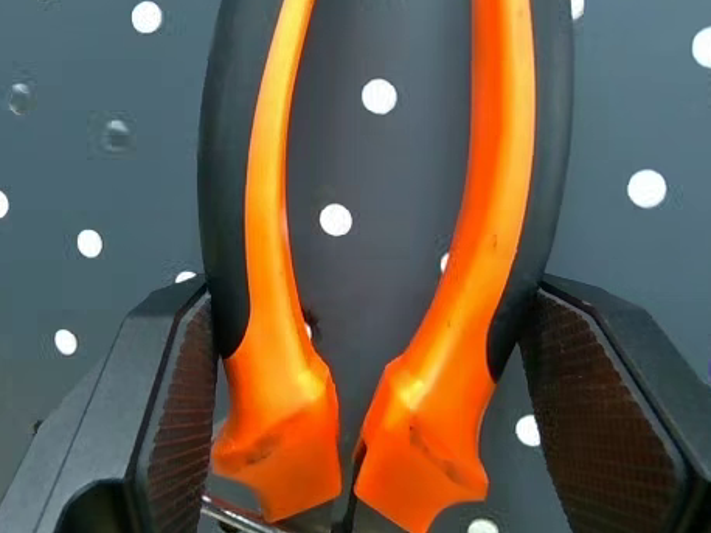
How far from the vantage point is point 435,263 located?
11.4 cm

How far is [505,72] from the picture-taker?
83 millimetres

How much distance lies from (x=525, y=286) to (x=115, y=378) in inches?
2.14

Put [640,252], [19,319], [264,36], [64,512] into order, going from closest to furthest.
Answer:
[64,512] < [264,36] < [640,252] < [19,319]

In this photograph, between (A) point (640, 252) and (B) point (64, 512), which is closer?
(B) point (64, 512)

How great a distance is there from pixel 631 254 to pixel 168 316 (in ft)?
0.26

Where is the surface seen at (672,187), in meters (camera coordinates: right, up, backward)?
(0.053, 0.013, -0.107)

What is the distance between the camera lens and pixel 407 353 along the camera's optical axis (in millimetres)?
90

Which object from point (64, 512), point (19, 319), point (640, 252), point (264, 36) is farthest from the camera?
point (19, 319)

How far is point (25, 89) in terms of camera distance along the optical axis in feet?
0.39

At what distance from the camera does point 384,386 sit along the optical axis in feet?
0.30

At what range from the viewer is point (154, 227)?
120mm

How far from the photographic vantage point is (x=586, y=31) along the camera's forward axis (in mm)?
105

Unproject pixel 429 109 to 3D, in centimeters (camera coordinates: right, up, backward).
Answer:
(1.3, 2.8, -11.0)

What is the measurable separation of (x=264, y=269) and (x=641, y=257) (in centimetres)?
6.7

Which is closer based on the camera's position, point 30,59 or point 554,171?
point 554,171

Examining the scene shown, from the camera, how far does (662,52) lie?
0.10m

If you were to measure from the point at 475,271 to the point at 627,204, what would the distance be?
0.04 m

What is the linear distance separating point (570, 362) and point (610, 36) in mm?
58

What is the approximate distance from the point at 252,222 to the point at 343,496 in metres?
0.06

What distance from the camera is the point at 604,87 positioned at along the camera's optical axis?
10.6 centimetres

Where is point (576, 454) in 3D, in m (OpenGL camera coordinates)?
(0.028, -0.023, -0.080)
